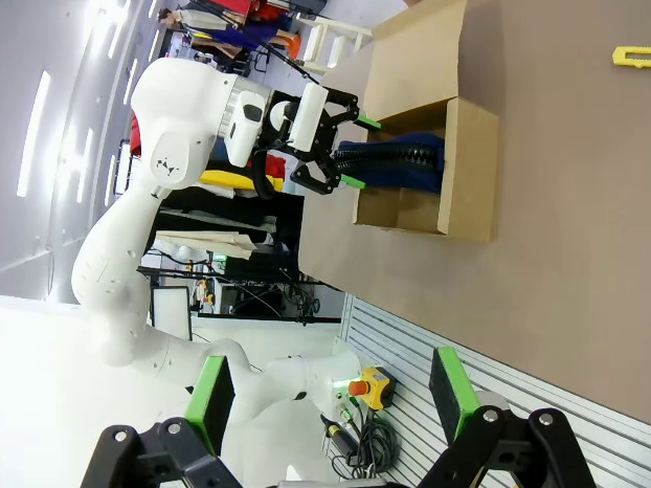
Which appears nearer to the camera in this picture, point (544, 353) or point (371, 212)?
point (544, 353)

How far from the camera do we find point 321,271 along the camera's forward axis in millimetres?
959

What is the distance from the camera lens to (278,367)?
2.916 feet

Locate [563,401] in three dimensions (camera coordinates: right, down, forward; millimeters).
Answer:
(358, 235, 456)

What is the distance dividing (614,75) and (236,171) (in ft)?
5.921

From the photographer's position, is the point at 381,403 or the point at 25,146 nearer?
the point at 381,403

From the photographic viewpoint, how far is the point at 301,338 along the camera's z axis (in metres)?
1.250

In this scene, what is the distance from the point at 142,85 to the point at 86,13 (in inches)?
160.75

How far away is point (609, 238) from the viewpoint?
0.324 meters

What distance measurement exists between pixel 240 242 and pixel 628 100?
74.37 inches

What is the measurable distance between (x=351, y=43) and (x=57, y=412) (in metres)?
2.907

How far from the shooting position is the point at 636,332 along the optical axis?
0.925ft

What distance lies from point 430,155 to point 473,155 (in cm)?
6.0

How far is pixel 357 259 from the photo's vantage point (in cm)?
80.8

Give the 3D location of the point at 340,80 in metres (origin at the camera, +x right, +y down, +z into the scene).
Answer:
(0.041, -0.440, 0.956)

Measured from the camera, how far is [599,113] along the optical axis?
0.334 m

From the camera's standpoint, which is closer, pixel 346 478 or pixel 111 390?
pixel 346 478

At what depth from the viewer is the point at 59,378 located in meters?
1.049

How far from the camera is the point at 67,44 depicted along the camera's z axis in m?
2.723

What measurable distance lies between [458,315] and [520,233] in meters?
0.157

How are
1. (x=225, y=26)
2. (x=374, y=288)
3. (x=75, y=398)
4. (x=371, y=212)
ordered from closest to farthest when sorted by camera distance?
(x=371, y=212) < (x=374, y=288) < (x=75, y=398) < (x=225, y=26)

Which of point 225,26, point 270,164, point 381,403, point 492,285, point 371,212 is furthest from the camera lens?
point 225,26

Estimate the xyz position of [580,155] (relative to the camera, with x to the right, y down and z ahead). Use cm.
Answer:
(29.3, -10.3, 36.1)
